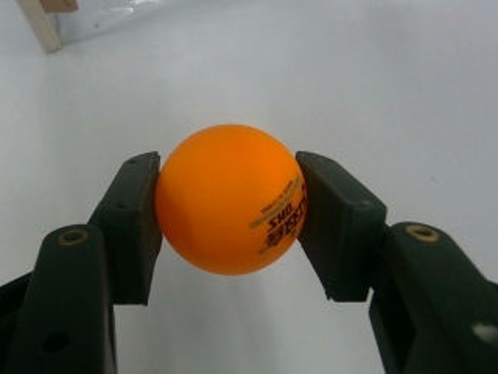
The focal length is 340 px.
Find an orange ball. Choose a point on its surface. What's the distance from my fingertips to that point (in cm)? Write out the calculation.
Where the fingertips would meet: at (230, 206), depth ≈ 11.2 cm
Orange ball: at (229, 189), depth ≈ 8.6 cm
Ahead = object depth - fingertip depth = 8.6 - 11.2 = -2.6 cm
Right of the fingertips ≈ -0.2 cm
Down from the fingertips ≈ -0.6 cm
Total distance = √(ahead² + right² + down²) = √((-2.6)² + (-0.2)² + (-0.6)²) = 2.7 cm
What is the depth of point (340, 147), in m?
0.188
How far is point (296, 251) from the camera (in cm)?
18.3
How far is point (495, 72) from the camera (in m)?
0.186
